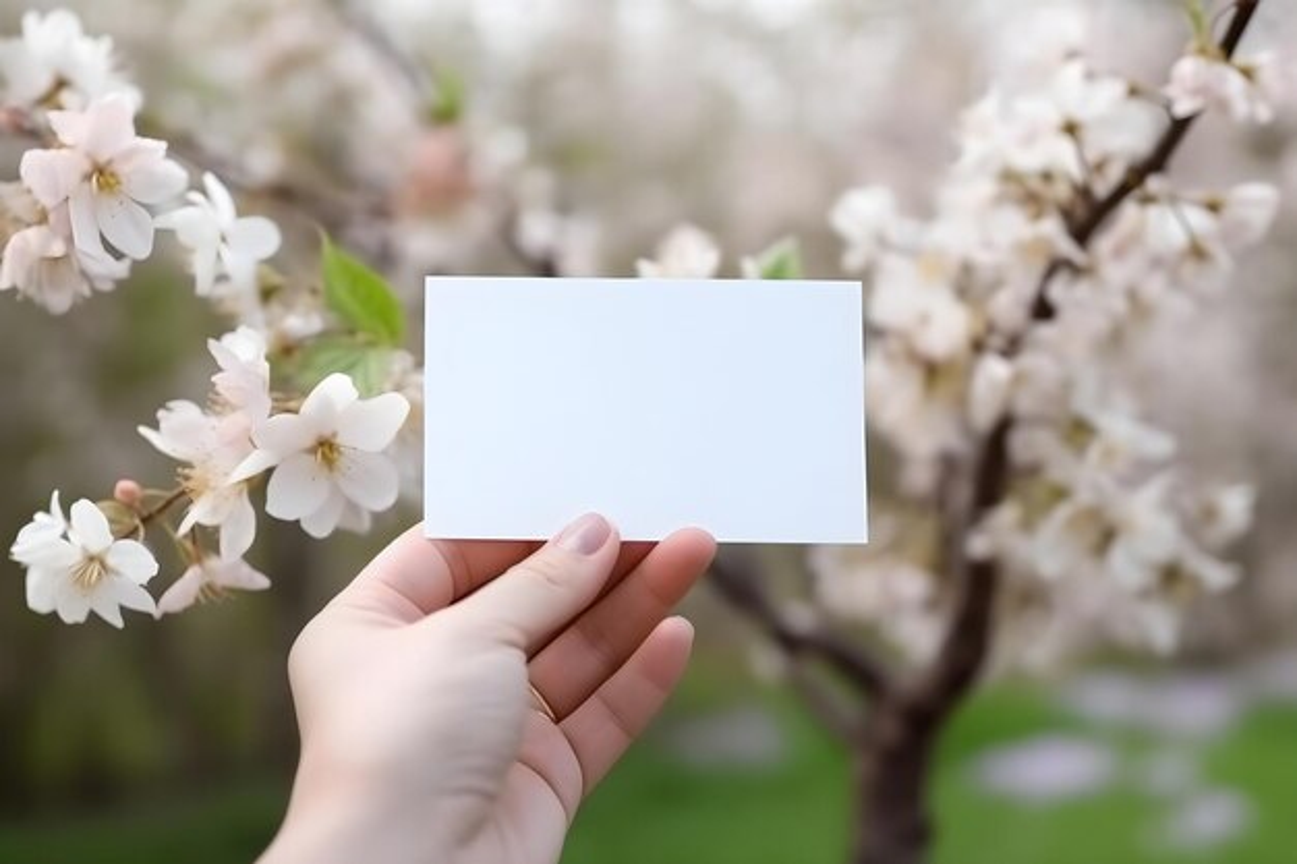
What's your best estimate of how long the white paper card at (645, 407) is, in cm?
8.9 centimeters.

